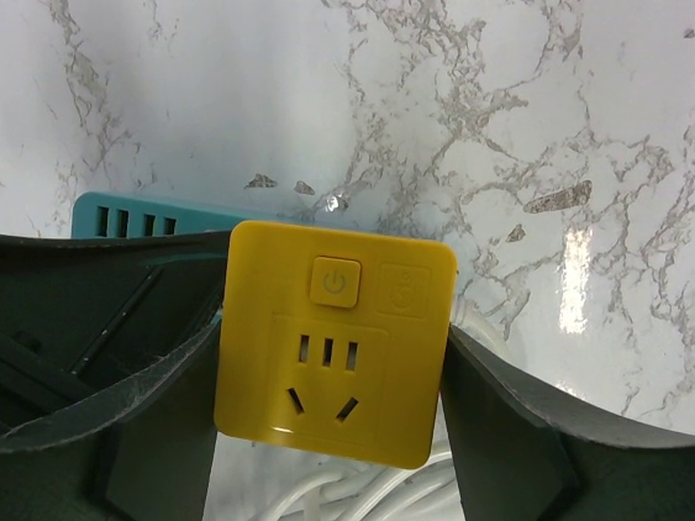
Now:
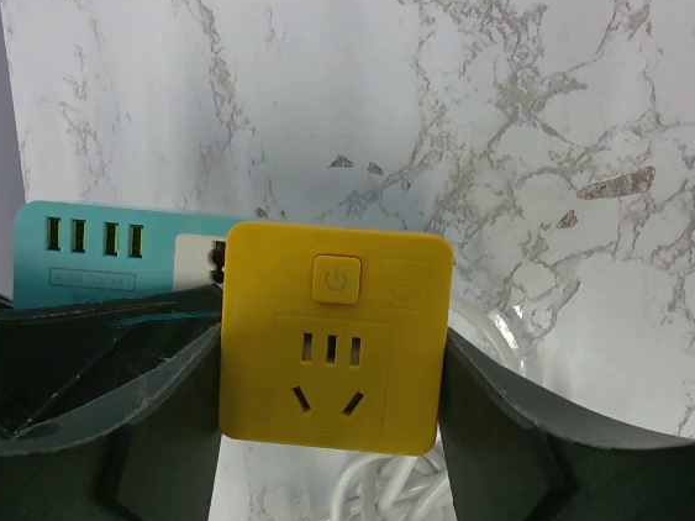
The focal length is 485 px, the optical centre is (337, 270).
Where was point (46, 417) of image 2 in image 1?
moved
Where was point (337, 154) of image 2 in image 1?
[256, 173]
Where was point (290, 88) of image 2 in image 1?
[188, 95]
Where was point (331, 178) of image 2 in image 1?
[250, 200]
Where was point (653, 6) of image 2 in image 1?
[583, 31]
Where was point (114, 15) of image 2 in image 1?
out of view
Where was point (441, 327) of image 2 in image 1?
moved
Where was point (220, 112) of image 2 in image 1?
[86, 122]
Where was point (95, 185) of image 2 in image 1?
out of view
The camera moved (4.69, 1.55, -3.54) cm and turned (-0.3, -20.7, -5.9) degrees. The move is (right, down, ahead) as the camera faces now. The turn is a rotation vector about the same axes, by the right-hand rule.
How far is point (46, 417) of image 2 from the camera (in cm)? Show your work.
In image 1: it moved, so can't triangulate
Depth: about 16.4 cm
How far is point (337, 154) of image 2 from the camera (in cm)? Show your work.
In image 1: (256, 173)
Lens distortion: small
Without the rotation = (256, 173) rotated by (0.3, 20.7, 5.9) degrees = (444, 171)
Shift in x = 444 - 337 = 107 px
Pixels from centre = 444 - 337 = 107 px
Depth = (focal length * move right - pixels from centre * move ahead) / shift = (485 * 4.69 - 107 * (-3.54)) / 107 = (2274.65 - (-378.78)) / 107 = 2653.43 / 107 = 24.8 cm
